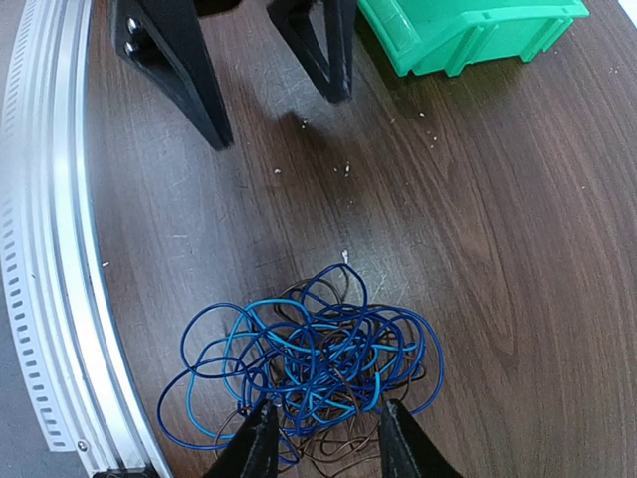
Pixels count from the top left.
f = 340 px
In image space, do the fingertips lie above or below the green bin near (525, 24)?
below
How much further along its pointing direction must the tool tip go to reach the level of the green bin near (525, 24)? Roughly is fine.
0.18 meters
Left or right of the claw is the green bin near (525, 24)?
right
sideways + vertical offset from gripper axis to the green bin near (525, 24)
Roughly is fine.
0.15 meters right, then 0.16 meters up
